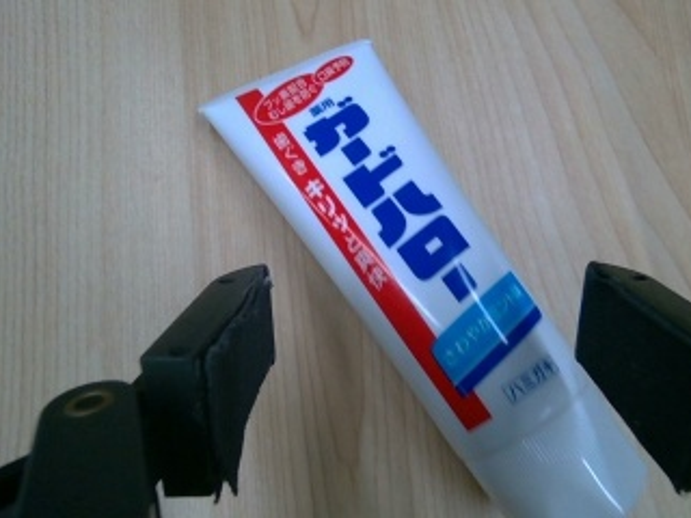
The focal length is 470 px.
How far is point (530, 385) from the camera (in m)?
0.115
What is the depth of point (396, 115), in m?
0.144
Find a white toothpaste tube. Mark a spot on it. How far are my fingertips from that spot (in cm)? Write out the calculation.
Where the fingertips would meet: at (422, 286), depth ≈ 11.2 cm
White toothpaste tube: at (318, 126), depth ≈ 13.9 cm
Ahead = object depth - fingertip depth = 13.9 - 11.2 = 2.7 cm
Right of the fingertips ≈ -2.9 cm
Down from the fingertips ≈ -4.6 cm
Straight-line distance = √(ahead² + right² + down²) = √(2.7² + (-2.9)² + (-4.6)²) = 6.1 cm
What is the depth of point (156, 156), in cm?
14.9
